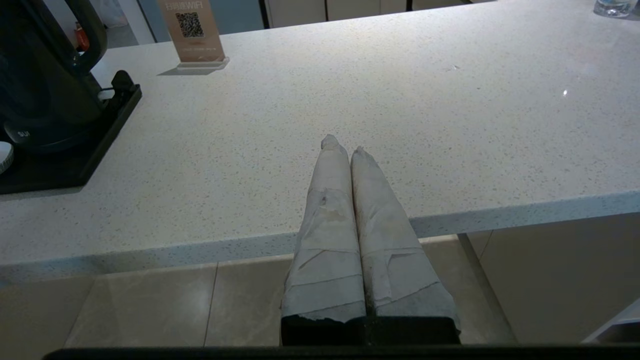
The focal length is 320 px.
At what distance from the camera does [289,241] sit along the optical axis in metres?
0.330

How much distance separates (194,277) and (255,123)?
104.9cm

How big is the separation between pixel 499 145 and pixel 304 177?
0.239 m

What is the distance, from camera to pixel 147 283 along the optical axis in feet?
4.268

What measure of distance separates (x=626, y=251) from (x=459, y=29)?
19.49 inches

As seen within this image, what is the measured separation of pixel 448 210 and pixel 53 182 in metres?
0.474

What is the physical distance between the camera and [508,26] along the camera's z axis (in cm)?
62.9

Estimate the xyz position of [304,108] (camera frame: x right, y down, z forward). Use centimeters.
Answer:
(-2.8, -11.2, 48.6)

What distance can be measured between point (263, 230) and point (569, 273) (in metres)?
0.712

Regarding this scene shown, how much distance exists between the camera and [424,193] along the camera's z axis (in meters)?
0.345

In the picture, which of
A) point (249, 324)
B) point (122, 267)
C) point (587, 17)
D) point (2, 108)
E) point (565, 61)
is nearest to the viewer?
point (122, 267)

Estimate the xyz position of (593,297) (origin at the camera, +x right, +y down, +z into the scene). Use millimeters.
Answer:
(530, 225, 627)

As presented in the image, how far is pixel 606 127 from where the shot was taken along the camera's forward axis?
396mm

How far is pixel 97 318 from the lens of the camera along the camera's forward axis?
121.8cm

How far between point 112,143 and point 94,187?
0.304ft

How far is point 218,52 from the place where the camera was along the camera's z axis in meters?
0.619

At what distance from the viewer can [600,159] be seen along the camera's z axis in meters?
0.361

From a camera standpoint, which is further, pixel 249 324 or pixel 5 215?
pixel 249 324

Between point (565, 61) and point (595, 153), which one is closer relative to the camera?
point (595, 153)

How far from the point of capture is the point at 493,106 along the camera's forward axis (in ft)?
1.457

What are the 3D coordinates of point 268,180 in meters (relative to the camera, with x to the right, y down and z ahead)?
(-0.064, -0.002, 0.379)

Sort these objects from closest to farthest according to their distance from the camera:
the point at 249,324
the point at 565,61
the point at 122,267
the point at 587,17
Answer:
the point at 122,267
the point at 565,61
the point at 587,17
the point at 249,324

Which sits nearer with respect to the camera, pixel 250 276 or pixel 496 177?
pixel 496 177
